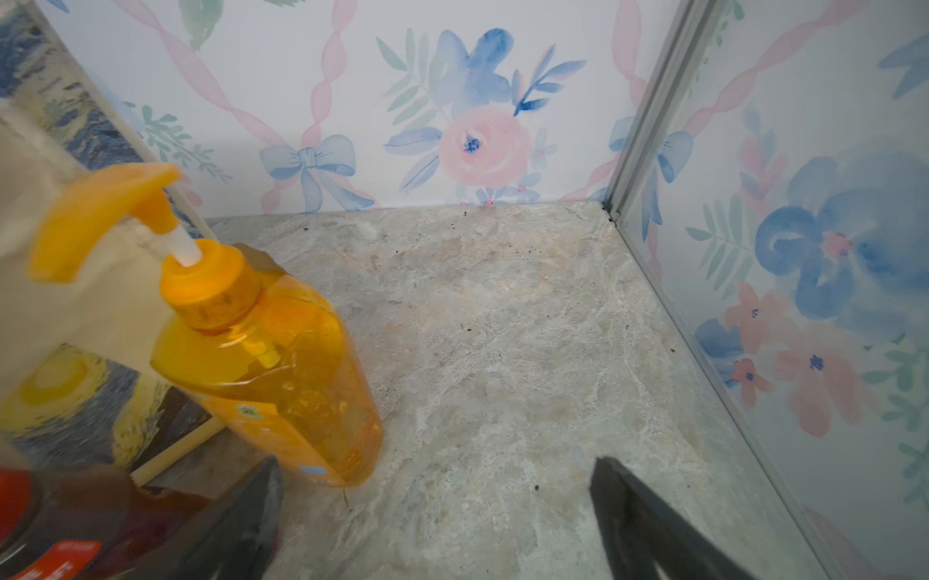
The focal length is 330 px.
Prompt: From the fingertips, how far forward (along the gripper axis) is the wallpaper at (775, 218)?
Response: 26.1 centimeters

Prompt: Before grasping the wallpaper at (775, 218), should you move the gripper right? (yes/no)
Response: Yes

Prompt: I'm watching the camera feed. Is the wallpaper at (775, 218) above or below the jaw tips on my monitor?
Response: Above

